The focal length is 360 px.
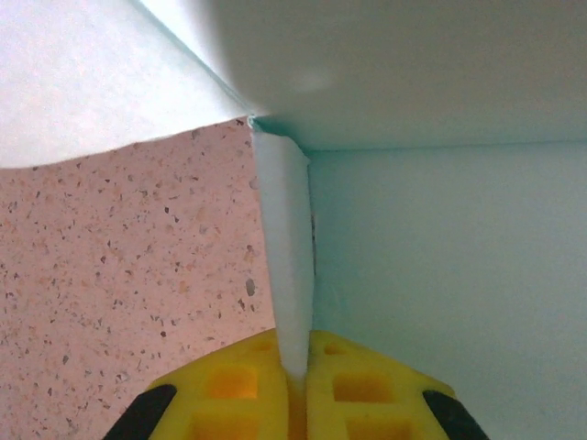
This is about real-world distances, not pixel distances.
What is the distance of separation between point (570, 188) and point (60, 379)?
0.633ft

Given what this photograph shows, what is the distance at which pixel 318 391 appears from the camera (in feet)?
0.202

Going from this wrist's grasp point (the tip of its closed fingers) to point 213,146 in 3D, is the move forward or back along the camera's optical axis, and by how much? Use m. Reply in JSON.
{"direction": "forward", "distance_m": 0.026}

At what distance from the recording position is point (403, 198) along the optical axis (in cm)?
9.6

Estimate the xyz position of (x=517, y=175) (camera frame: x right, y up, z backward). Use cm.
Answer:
(5.5, 1.1, -8.7)

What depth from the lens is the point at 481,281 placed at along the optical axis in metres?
0.091

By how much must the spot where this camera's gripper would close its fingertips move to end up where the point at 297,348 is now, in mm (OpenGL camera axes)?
(0, 9, 22)

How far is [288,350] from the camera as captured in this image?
0.071 metres

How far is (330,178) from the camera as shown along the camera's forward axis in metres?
0.101

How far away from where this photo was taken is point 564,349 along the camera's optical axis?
0.086m

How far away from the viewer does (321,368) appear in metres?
0.069

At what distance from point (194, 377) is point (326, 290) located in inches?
1.86

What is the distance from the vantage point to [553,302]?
0.281 ft

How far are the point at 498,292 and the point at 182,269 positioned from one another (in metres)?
0.098

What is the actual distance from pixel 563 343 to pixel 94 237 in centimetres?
15.6

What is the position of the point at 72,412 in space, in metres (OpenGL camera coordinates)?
(-0.093, -0.081, -0.149)

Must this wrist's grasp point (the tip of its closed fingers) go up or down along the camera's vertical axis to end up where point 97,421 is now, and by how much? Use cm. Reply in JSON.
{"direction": "down", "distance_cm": 4.8}

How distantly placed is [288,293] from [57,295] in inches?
5.06

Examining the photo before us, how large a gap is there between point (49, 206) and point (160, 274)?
6.2 centimetres

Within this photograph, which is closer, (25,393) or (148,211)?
(148,211)

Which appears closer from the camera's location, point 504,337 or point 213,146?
point 504,337

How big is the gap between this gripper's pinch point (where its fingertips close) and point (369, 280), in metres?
0.027

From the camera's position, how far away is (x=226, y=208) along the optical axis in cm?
11.9

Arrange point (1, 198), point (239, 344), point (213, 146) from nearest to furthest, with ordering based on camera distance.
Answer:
1. point (239, 344)
2. point (213, 146)
3. point (1, 198)

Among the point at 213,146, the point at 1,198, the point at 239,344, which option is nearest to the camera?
the point at 239,344

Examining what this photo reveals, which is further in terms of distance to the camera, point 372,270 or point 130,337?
point 130,337

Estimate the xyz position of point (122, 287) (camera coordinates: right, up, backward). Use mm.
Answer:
(-66, -26, -136)
